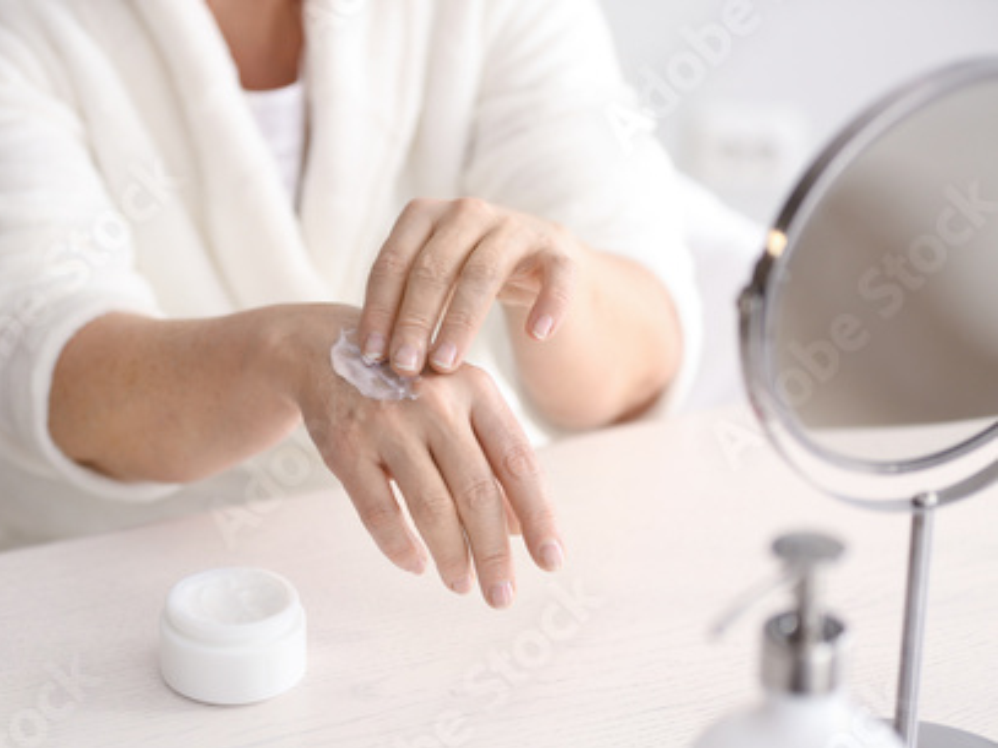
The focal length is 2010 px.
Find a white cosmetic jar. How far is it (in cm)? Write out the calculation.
Location: (231, 636)
Endpoints: (160, 646), (305, 626)
Apparent size = √((305 - 160)² + (646 - 626)²) = 146 px
Real size ≈ 6.8 cm
Depth = focal length · real size / apparent size = 2010 · 6.8 / 146 = 93.6 cm
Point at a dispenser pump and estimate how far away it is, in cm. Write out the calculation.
Location: (805, 624)
Endpoints: (800, 692), (810, 533)
Apparent size = √((810 - 800)² + (692 - 533)²) = 159 px
Real size ≈ 5.7 cm
Depth = focal length · real size / apparent size = 2010 · 5.7 / 159 = 72.1 cm
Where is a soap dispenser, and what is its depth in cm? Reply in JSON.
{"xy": [800, 722], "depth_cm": 70.9}
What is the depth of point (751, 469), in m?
1.16
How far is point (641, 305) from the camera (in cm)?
125.3
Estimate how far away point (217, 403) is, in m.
1.12
